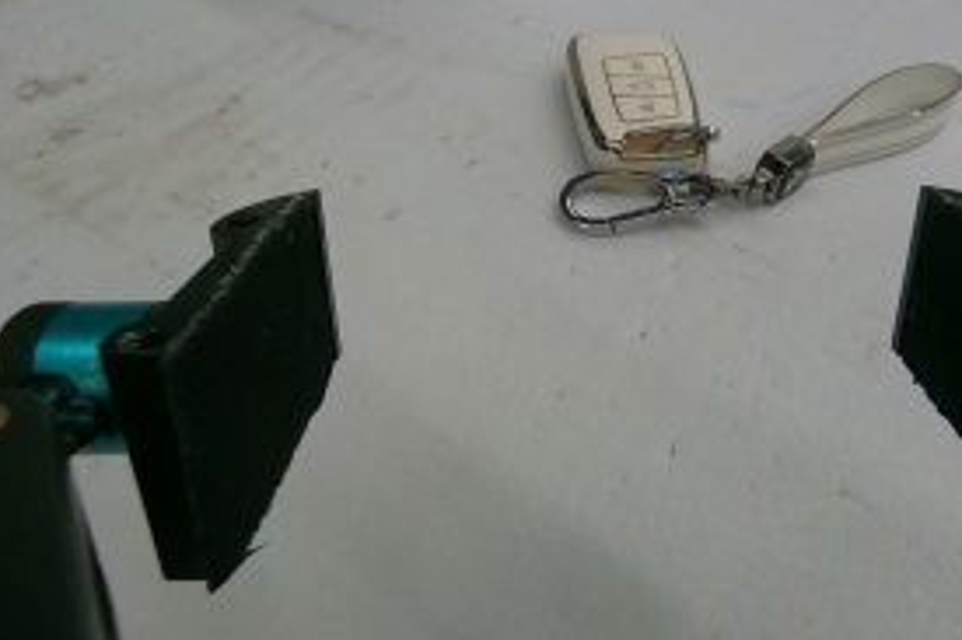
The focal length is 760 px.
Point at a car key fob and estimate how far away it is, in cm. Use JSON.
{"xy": [641, 131], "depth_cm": 22.5}
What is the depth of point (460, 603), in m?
0.146
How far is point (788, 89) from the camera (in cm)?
27.1
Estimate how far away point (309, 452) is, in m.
0.166
